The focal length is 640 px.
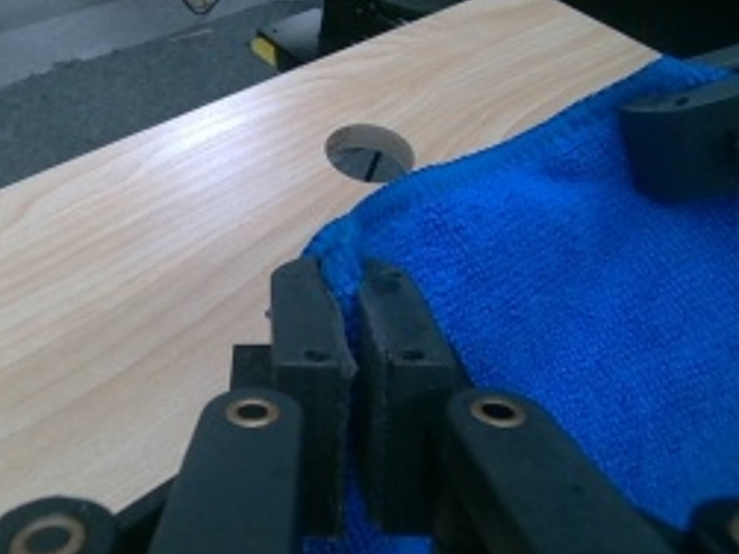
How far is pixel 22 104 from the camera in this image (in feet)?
3.85

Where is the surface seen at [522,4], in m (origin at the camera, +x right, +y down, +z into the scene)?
(0.112, -0.204, 0.499)

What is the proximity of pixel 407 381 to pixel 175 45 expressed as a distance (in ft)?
4.90

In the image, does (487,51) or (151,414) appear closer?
(151,414)

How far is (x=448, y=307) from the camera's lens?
111 mm

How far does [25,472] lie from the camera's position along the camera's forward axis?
210mm

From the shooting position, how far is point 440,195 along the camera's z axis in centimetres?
11.6

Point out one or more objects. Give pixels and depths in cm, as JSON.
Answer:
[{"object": "blue towel", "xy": [587, 319], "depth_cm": 13.3}]

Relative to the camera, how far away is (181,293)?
0.27 meters

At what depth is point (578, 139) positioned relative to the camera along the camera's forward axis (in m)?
0.15

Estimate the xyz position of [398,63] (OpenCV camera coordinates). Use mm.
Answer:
(18, -138, 421)

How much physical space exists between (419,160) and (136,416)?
0.21 meters

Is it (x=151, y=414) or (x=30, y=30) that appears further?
(x=30, y=30)

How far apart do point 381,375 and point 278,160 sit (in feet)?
0.91

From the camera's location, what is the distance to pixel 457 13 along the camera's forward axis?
474 millimetres

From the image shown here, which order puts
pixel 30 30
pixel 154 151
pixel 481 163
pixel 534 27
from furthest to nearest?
pixel 30 30 → pixel 534 27 → pixel 154 151 → pixel 481 163

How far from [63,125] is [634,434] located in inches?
49.37

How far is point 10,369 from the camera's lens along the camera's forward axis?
23.4 centimetres
